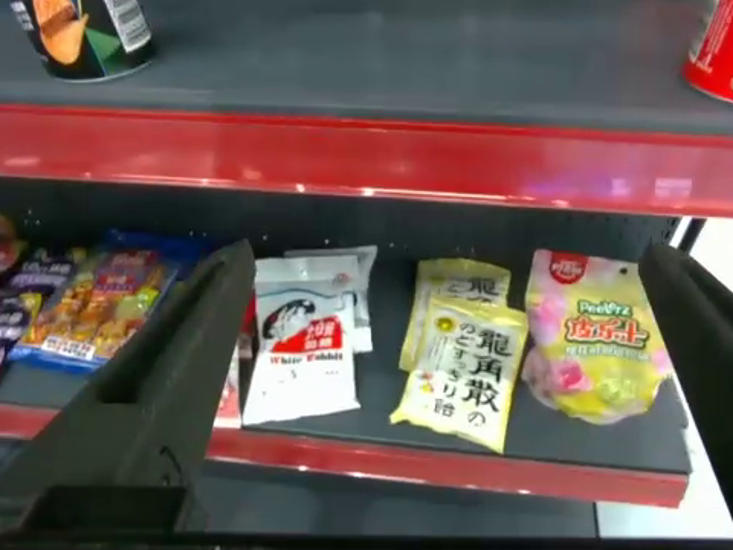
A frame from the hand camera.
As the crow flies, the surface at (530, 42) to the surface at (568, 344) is three hundred twenty-eight millimetres.
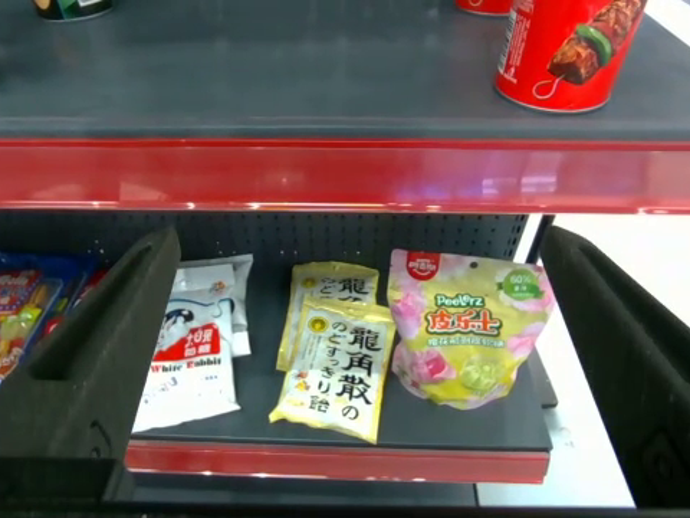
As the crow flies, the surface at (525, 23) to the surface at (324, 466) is five hundred nineteen millimetres.
